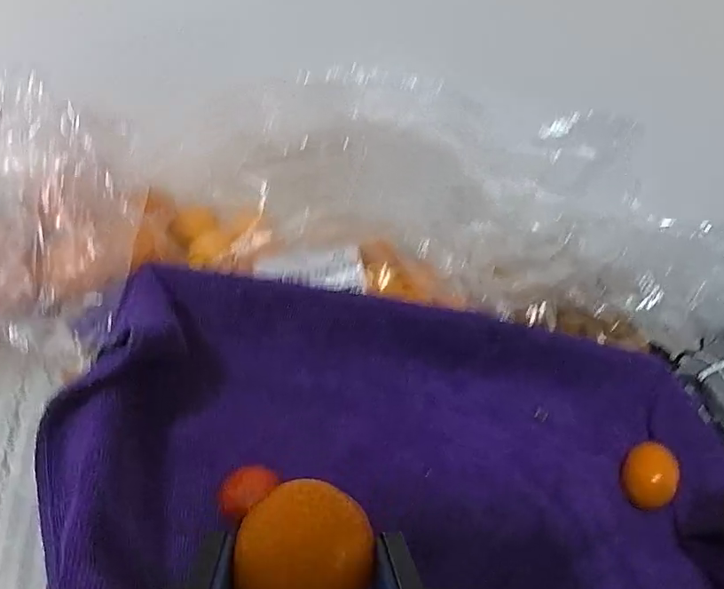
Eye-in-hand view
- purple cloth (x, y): (400, 407)
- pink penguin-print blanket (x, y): can't see any pink penguin-print blanket
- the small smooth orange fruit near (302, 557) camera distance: 9.5 centimetres
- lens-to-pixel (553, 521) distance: 22.2 centimetres
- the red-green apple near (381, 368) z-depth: can't see any red-green apple
